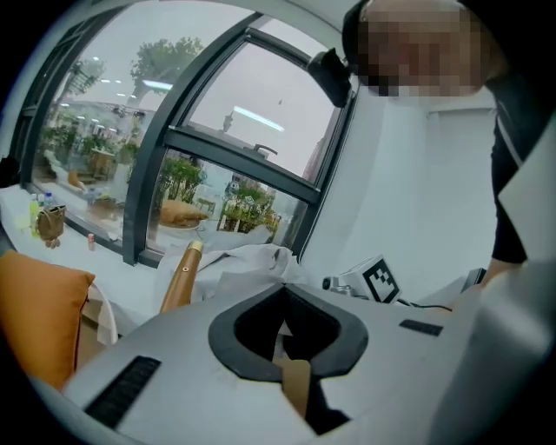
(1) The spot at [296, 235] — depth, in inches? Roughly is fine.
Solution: 32 inches
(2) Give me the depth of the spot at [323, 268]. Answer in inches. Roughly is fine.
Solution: 24 inches
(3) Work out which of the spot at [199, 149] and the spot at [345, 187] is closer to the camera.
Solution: the spot at [199, 149]
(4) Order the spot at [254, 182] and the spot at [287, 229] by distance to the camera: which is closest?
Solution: the spot at [254, 182]
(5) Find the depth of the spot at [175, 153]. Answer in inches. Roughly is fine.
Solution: 20 inches
